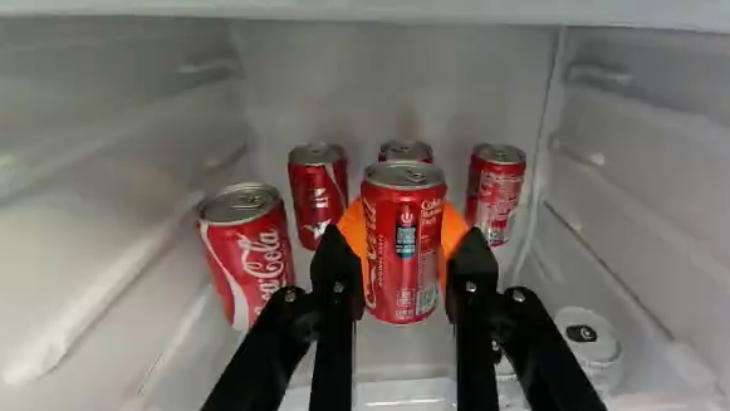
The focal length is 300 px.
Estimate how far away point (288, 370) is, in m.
0.12
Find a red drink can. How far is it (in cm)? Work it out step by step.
Location: (498, 166)
Edges: (468, 188), (518, 199)
Size in pixels = sqrt((518 - 468)**2 + (199 - 188)**2) = 51 px
True size ~ 5.2 cm
Depth = focal length * true size / size in pixels = 300 * 5.2 / 51 = 30.6 cm
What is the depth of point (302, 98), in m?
0.35
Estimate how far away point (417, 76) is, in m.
0.35
